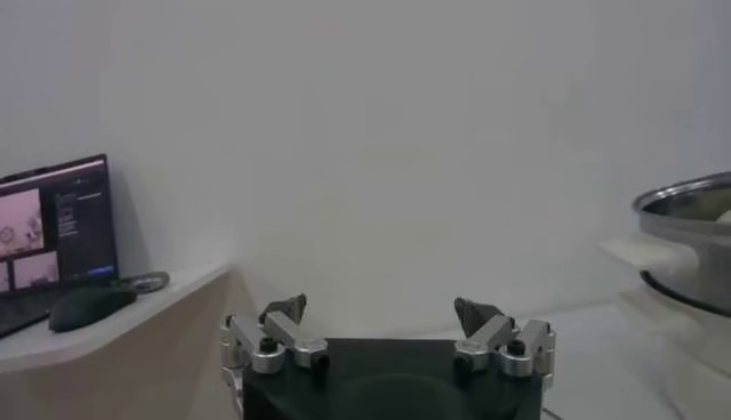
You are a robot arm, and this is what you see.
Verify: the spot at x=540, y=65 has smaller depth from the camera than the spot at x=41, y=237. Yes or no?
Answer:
yes
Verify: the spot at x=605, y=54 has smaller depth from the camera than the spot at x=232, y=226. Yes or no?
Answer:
yes
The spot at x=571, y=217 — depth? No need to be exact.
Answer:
approx. 612 mm
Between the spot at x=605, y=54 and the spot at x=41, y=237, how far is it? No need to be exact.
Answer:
approx. 1061 mm
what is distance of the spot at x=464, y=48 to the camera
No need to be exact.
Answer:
approx. 605 mm
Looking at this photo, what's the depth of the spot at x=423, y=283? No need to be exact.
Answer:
approx. 661 mm
